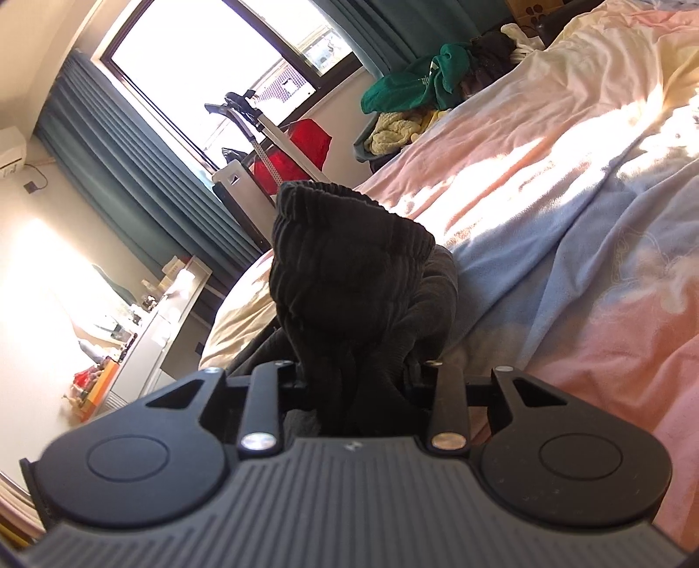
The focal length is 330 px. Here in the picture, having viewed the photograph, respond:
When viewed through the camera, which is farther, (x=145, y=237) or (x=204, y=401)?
(x=145, y=237)

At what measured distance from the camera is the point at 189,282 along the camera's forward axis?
5.526 feet

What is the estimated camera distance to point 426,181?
51.0 centimetres

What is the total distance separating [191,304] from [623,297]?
180.6 cm

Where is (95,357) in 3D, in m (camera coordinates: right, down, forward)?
(-1.184, 0.389, 1.095)

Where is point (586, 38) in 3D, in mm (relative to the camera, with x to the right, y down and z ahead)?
(502, -507, 430)

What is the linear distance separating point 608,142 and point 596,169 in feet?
0.192

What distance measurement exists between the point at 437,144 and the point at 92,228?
86.38 inches

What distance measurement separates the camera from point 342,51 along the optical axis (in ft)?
5.050

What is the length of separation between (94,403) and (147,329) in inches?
18.46

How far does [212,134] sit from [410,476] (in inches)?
87.27

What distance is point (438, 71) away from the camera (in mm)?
1150

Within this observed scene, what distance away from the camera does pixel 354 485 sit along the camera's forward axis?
4.6 centimetres

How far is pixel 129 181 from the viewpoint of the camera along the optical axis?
1.656m

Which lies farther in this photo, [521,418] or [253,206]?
[253,206]

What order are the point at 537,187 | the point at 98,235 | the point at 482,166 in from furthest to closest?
1. the point at 98,235
2. the point at 482,166
3. the point at 537,187

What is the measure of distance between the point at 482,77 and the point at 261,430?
4.456 feet

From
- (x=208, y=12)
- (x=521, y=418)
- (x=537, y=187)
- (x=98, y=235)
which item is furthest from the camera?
(x=98, y=235)

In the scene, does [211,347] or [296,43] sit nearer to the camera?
[211,347]

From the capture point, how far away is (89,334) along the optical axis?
126.3 centimetres

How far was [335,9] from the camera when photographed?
1.223 metres

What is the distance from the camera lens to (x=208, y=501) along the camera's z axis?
0.125 feet

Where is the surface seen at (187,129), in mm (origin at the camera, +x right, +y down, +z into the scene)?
(-1106, -931, 1798)
